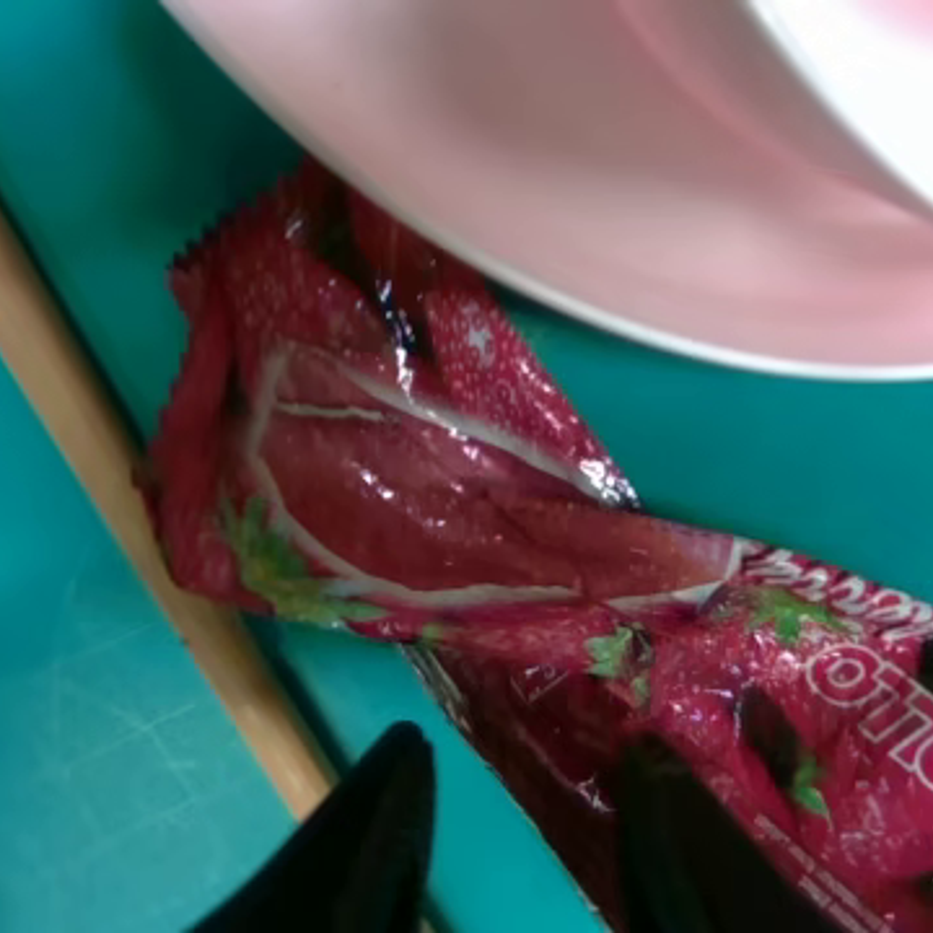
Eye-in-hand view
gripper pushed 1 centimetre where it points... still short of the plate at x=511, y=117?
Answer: Yes
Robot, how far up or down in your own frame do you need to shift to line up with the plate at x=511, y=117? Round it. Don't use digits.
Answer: Up: seven centimetres
